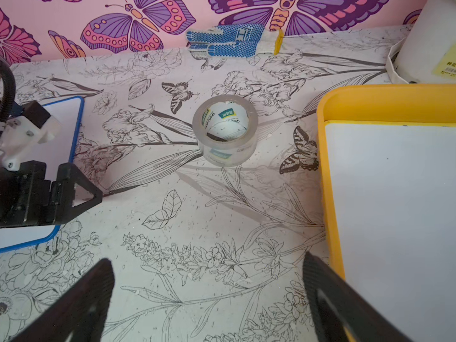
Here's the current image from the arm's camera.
How far past the fingertips, in the pointing direction, is the tape roll? Reply in plain English. Projected onto the approach axis, the distance from the fingertips to the tape roll comes to 30.6 cm.
Determine whether the gripper is lined up with the tape roll to a tolerance of 3 cm. Reply YES or NO. NO
